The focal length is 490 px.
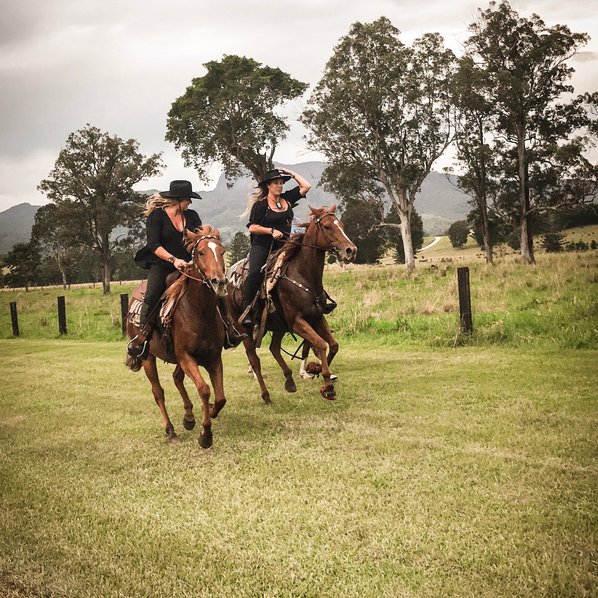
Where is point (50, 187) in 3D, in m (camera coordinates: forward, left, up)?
(46.72, 23.81, 10.72)

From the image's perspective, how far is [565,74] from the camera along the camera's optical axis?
3177 cm

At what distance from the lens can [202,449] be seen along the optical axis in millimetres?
5785

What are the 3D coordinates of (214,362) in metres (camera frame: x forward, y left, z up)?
(5.91, 1.03, -0.77)

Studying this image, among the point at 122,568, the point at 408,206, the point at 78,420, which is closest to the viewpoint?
the point at 122,568

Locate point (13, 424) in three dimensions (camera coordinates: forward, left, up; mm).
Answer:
(7320, 4287, -1880)

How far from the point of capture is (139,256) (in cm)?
684

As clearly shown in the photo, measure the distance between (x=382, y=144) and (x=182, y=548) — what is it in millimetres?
34574

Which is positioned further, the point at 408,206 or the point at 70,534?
the point at 408,206

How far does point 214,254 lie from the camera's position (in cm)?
529

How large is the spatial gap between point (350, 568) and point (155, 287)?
4.39m

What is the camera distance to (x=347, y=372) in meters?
9.52

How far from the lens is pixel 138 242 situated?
53.7m

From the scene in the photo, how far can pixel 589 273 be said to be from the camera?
659 inches

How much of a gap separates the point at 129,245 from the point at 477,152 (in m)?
35.7

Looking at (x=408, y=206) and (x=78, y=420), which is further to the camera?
(x=408, y=206)

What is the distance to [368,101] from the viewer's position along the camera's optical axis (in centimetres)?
3369

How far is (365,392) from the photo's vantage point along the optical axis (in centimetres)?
785

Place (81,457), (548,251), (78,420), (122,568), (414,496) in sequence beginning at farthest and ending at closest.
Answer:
(548,251) > (78,420) > (81,457) > (414,496) > (122,568)

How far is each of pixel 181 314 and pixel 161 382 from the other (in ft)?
15.1

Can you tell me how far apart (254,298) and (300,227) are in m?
1.42

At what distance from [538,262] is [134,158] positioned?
38.3 meters

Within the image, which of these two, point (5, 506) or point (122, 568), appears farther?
point (5, 506)
